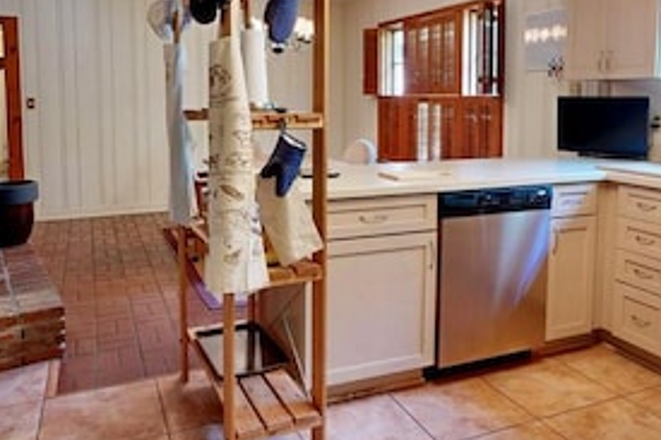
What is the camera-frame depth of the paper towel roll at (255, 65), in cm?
181.8
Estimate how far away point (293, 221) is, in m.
1.899
